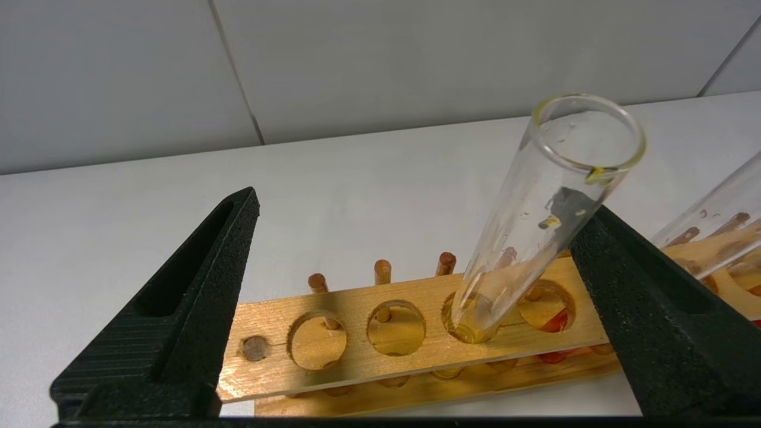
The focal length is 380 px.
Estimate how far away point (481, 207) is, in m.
0.29
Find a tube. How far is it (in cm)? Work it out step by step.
Position in the image: (722, 219)
Edge pixels: (705, 196), (750, 252)
Size in the image = √((750 - 705)² + (252 - 196)²) = 72 px
Real size ≈ 1.9 cm
Depth = focal length · real size / size in the image = 380 · 1.9 / 72 = 10.0 cm
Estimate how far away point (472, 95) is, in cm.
32.6
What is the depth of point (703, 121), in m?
0.34
